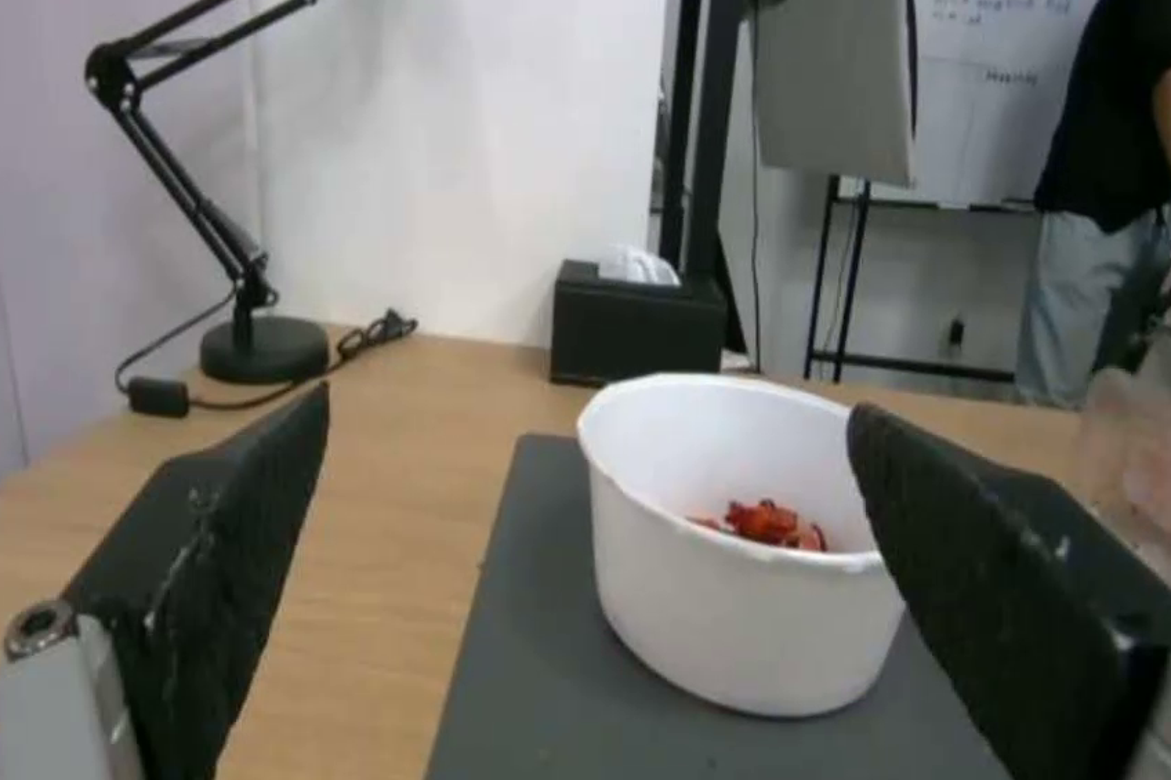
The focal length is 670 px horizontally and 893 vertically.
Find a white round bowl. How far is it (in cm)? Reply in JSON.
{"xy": [776, 632], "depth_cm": 35.1}
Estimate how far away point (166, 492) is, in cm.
9.3
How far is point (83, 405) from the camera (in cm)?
100.6
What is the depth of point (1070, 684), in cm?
7.8
